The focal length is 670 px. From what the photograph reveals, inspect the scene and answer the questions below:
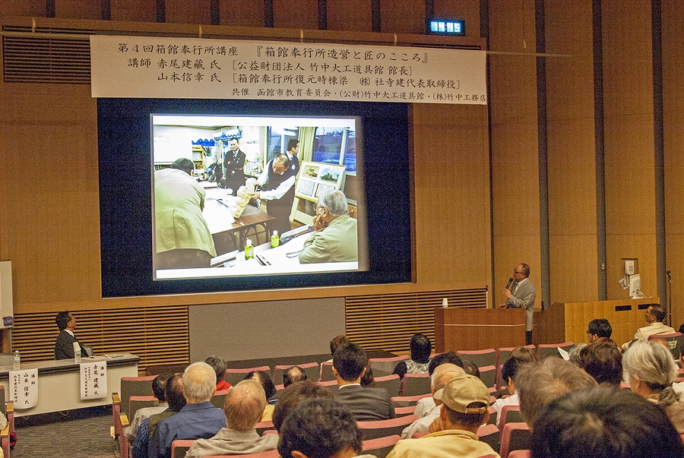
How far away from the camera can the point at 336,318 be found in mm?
9258

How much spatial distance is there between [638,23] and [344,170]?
4.83 m

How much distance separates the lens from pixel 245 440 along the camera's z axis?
2773mm

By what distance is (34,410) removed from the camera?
243 inches

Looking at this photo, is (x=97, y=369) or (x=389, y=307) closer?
(x=97, y=369)

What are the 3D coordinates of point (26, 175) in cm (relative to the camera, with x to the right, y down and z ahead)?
(-382, -64, 809)

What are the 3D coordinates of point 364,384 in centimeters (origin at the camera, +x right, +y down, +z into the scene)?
(14, 99, 424)

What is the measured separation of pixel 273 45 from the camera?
294 inches

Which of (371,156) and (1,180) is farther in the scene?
(371,156)

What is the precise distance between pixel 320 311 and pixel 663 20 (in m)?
6.54

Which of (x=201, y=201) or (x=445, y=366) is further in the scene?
(x=201, y=201)

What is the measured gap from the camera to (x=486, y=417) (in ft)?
7.22

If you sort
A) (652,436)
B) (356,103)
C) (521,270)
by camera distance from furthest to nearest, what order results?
(356,103)
(521,270)
(652,436)

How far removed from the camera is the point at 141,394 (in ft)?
18.4

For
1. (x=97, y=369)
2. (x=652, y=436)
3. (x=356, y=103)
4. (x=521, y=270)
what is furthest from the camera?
(x=356, y=103)

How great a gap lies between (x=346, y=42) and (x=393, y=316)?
3.90m

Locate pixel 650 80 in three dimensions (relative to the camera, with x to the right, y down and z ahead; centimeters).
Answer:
(448, -217, 973)

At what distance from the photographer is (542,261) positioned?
10.4 m

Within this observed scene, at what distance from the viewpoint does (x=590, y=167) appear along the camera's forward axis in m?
10.0

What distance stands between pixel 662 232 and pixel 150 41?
7573 mm

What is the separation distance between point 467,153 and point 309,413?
8.42 metres

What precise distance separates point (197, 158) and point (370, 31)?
10.1 ft

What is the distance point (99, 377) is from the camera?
647 cm
